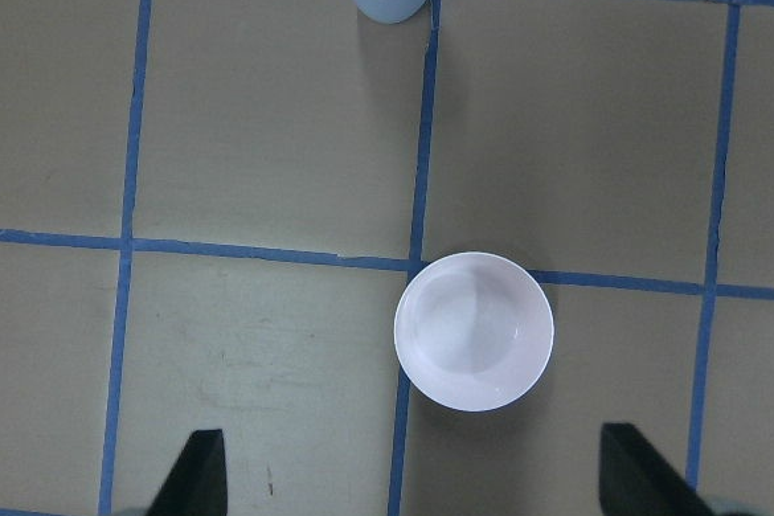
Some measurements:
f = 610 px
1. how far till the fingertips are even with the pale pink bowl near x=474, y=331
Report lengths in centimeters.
33.1 centimeters
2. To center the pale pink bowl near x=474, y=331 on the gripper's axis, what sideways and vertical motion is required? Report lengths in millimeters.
79 millimeters to the right, 69 millimeters down
